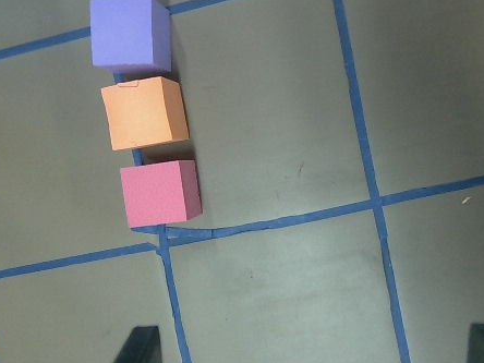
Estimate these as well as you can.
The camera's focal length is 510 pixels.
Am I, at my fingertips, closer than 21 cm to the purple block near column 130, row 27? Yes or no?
No
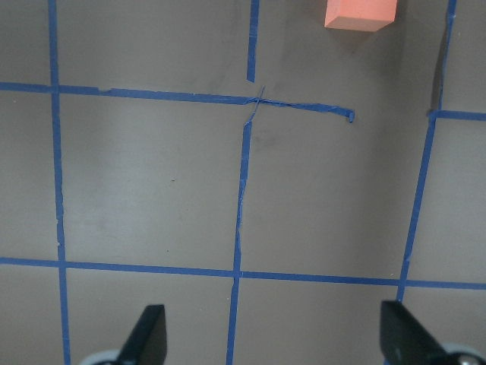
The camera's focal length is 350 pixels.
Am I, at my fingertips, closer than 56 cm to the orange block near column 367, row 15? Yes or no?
Yes
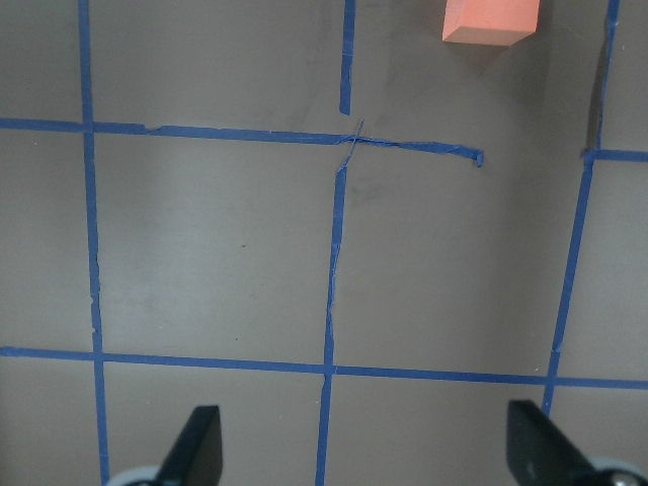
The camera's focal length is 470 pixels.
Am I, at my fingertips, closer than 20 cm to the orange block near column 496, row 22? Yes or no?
No
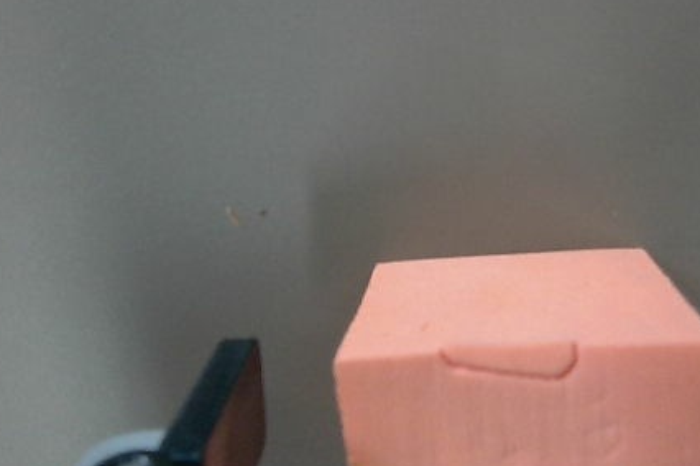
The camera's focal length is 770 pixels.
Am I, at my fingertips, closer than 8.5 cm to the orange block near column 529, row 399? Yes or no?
Yes
